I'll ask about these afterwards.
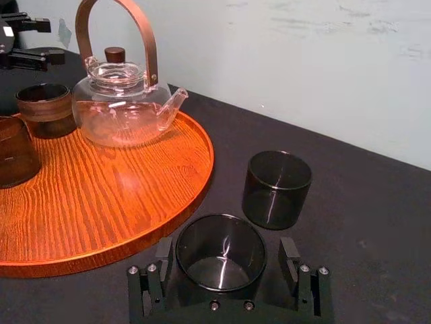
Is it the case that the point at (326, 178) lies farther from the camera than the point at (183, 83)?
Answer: No
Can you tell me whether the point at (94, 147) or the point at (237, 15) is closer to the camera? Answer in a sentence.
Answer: The point at (94, 147) is closer.
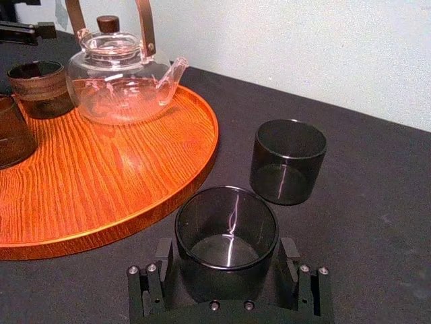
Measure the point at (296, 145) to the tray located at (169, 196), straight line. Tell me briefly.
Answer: Just about 0.141m.
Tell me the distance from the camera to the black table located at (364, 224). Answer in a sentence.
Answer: I'd say 0.240m.
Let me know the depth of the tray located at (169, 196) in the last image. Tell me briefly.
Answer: Roughly 0.237m from the viewpoint.
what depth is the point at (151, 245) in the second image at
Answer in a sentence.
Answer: I'd estimate 0.219m.
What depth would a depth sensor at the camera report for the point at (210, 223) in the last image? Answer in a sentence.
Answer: The point at (210, 223) in the last image sits about 0.205m away.
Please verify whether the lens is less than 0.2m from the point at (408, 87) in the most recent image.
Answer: No
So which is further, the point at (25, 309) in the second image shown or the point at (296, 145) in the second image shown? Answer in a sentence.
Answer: The point at (296, 145) in the second image shown is farther.
